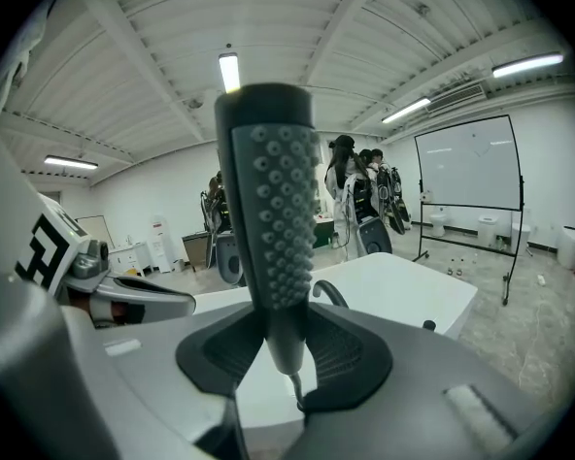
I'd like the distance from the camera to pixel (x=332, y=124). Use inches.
Close to 119.8 in.
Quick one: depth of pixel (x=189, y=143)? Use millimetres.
Its depth is about 2562 mm.
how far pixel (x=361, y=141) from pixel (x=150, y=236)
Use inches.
approx 226.9 in
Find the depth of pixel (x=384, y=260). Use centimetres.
Close to 92.0 cm.
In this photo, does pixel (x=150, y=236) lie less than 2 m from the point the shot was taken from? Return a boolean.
false
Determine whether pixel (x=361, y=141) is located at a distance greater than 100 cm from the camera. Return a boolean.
true
